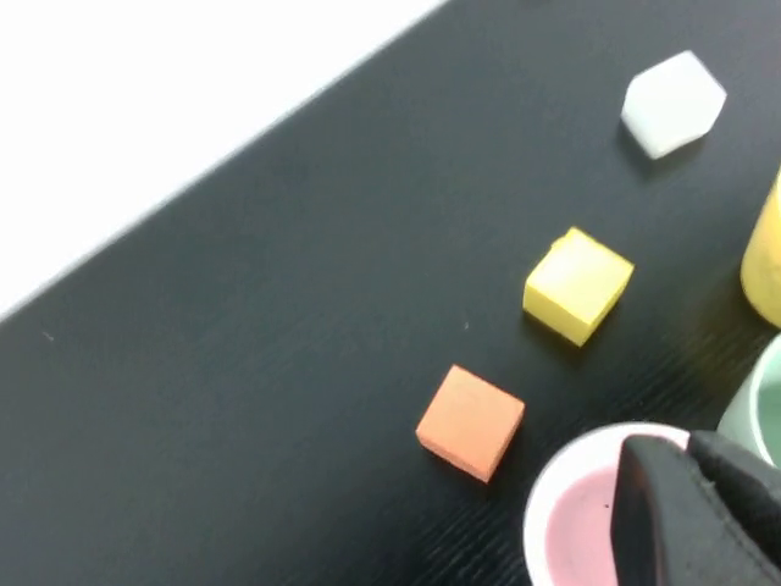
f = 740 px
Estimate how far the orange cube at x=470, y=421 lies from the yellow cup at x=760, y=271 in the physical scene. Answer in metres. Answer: Looks like 0.159m.
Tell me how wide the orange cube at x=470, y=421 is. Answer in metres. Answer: I'd estimate 0.038m.
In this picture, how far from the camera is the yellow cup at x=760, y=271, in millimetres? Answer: It's roughly 358mm from the lens.
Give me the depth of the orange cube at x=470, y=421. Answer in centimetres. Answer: Around 33.4cm.
